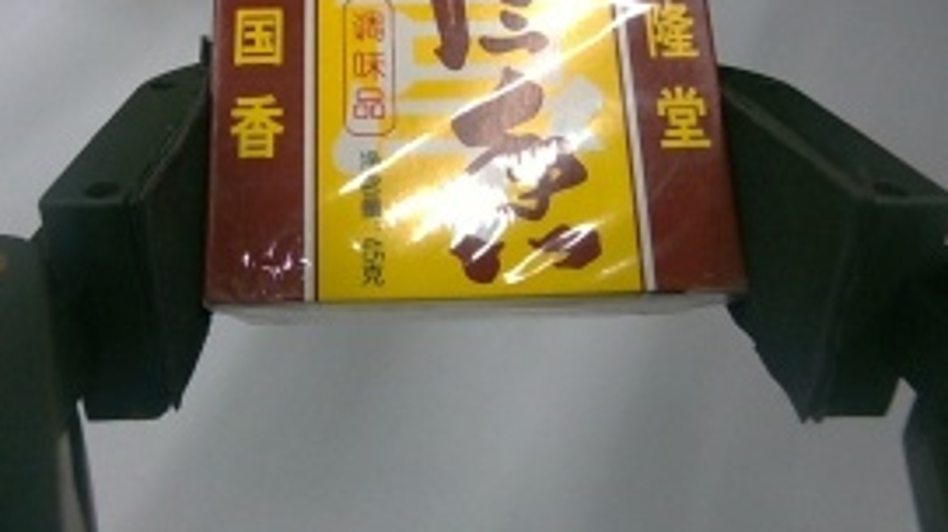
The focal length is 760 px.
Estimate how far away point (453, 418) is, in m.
0.189
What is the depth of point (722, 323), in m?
0.196
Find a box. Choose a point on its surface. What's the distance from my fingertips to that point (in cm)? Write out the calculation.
Where the fingertips would meet: pixel (442, 125), depth ≈ 10.8 cm
Box: pixel (474, 148), depth ≈ 7.8 cm
Ahead = object depth − fingertip depth = 7.8 − 10.8 = -3.0 cm
Right of the fingertips ≈ 0.2 cm
Down from the fingertips ≈ 0.4 cm
Distance = √(ahead² + right² + down²) = √((-3.0)² + 0.2² + 0.4²) = 3.0 cm
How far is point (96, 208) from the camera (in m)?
0.063
